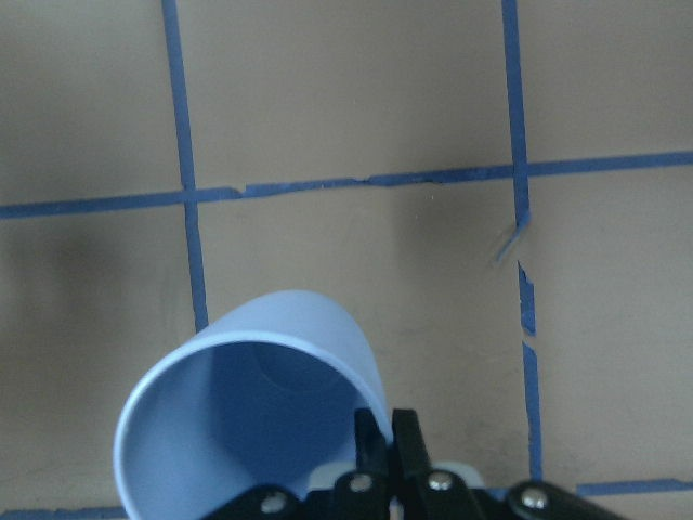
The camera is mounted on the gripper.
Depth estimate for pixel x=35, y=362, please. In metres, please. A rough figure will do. It's roughly 0.38 metres from the lens.
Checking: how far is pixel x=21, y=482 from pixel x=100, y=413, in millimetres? They're about 88 millimetres apart.
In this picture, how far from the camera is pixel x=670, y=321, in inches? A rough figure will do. About 14 inches from the camera.
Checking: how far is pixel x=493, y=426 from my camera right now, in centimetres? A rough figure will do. Its depth is about 37 centimetres.
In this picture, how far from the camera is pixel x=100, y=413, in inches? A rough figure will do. 15 inches from the camera.
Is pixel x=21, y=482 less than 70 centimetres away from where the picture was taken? Yes.
